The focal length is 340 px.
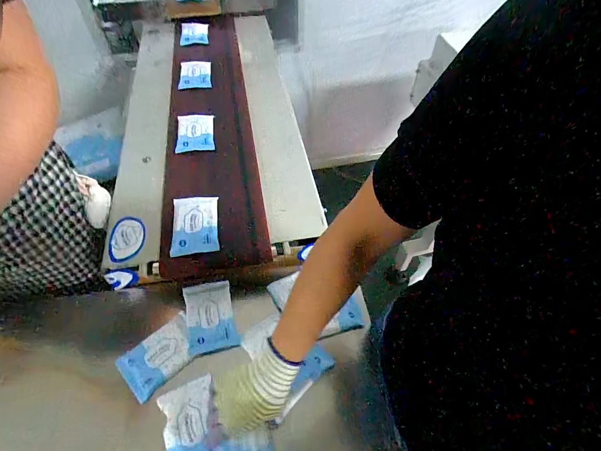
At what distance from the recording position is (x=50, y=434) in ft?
2.37

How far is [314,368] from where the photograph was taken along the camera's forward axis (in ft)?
1.94

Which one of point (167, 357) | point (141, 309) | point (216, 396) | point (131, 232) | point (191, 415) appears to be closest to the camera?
point (216, 396)

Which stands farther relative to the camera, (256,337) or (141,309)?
(141,309)

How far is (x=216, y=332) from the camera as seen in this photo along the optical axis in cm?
61.6

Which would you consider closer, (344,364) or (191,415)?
(191,415)

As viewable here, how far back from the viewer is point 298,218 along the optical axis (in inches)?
36.80

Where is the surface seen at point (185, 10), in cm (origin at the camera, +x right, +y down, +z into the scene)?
(-41.3, -76.9, 122.0)

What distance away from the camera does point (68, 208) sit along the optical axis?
654 millimetres

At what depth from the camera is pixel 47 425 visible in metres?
0.72

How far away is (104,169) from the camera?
1278 mm

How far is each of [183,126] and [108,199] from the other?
27.4 centimetres

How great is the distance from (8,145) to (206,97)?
2.136 ft

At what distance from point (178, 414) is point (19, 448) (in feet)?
1.42

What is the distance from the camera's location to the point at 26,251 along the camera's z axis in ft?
2.06

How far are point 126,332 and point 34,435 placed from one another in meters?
0.25

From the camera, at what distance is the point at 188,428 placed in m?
0.52

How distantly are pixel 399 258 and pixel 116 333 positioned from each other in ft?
2.34

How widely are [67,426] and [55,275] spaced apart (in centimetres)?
34.5

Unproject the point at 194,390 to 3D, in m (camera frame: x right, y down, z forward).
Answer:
(-0.173, 0.269, 0.555)

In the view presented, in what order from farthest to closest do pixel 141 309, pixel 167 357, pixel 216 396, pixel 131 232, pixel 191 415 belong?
pixel 141 309, pixel 131 232, pixel 167 357, pixel 191 415, pixel 216 396

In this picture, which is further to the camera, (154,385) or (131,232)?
(131,232)

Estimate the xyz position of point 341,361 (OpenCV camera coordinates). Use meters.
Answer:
(0.072, 0.238, 0.597)
